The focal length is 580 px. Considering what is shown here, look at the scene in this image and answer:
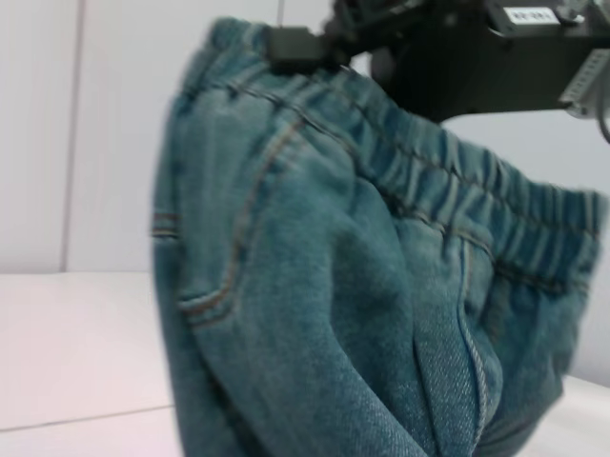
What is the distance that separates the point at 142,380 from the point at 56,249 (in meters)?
0.514

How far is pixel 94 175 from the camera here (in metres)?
0.961

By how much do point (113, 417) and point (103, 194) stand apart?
2.015ft

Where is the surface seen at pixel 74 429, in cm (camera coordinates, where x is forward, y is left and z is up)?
(39.6, 15.1, -13.4)

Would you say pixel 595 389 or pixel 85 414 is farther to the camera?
pixel 595 389

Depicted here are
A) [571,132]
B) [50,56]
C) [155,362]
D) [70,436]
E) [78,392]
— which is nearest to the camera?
[70,436]

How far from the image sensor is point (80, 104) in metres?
0.932

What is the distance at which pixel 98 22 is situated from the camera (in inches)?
36.63

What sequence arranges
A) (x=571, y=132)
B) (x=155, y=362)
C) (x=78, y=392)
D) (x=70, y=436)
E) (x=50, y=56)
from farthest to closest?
(x=50, y=56), (x=571, y=132), (x=155, y=362), (x=78, y=392), (x=70, y=436)

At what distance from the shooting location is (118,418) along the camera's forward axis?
0.421 metres

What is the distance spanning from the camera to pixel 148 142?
3.303 feet

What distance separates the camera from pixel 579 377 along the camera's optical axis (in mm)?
701

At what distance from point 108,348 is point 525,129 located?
588 mm

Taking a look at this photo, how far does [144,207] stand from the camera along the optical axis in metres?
1.017

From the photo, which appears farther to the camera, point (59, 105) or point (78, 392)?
point (59, 105)

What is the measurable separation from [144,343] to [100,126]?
479 millimetres

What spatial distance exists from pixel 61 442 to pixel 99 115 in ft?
2.243

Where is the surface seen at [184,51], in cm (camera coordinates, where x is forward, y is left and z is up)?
(102.0, 19.9, 31.5)

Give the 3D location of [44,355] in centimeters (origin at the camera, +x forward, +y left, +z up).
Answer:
(54.4, 23.5, -11.5)

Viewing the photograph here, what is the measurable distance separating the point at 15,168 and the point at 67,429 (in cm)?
61.0

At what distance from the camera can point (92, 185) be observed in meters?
0.960

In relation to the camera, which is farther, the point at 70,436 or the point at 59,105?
the point at 59,105

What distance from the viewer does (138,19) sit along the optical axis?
3.170ft
